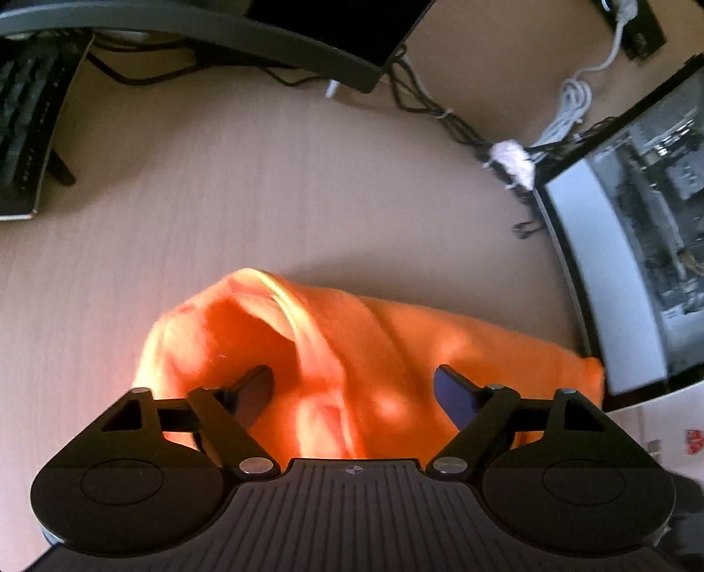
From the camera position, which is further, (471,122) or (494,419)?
(471,122)

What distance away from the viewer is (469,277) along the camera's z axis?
280 millimetres

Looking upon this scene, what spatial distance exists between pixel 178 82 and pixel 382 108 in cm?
21.2

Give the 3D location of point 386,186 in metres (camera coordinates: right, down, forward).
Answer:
(0.026, -0.090, 0.271)

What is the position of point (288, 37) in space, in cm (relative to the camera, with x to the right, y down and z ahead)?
(-3.3, -12.5, 12.3)

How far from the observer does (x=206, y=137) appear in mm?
200

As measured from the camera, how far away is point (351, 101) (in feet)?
0.969

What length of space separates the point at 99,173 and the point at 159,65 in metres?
0.129

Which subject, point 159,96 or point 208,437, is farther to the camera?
point 159,96

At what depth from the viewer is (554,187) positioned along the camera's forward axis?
0.393 metres

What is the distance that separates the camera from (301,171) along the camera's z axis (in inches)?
9.10

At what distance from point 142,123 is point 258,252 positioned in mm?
138

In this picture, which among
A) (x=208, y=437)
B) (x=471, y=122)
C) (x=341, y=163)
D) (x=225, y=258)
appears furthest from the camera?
(x=471, y=122)

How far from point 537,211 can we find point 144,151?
18.34 inches

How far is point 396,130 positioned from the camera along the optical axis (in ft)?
1.026

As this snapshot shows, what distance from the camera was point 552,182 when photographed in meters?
0.394

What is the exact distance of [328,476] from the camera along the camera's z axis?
0.188 feet

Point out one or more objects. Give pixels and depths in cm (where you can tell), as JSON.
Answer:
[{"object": "orange garment", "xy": [396, 352]}, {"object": "beige desk", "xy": [263, 198], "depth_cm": 20.7}, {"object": "monitor", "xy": [219, 22]}, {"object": "glass-sided computer case", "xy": [637, 246]}, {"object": "keyboard", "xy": [22, 123]}]
